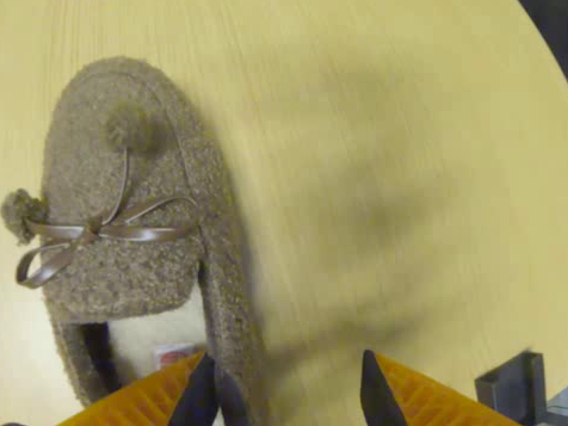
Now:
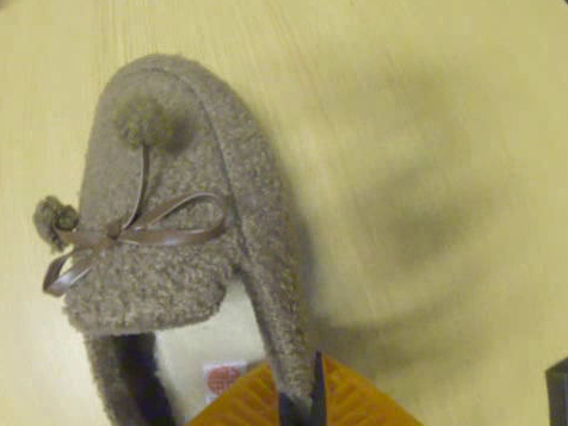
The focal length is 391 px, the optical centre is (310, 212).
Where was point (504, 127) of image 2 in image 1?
[448, 135]
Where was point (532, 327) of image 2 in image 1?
[467, 332]
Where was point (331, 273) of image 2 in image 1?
[266, 276]
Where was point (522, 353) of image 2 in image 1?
[454, 360]
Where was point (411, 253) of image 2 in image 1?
[346, 258]
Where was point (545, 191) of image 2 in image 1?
[486, 200]
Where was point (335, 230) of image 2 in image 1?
[272, 234]
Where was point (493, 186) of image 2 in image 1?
[432, 194]
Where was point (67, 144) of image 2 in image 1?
[16, 140]
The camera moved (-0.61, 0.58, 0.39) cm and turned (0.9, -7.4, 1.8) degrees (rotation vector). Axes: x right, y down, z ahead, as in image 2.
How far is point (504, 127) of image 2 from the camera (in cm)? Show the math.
Same point in image 1: (448, 135)
Lens distortion: too large to triangulate
Estimated depth ≈ 23.1 cm
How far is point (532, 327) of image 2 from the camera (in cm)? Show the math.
Same point in image 1: (467, 332)
Lens distortion: too large to triangulate
Estimated depth ≈ 19.5 cm
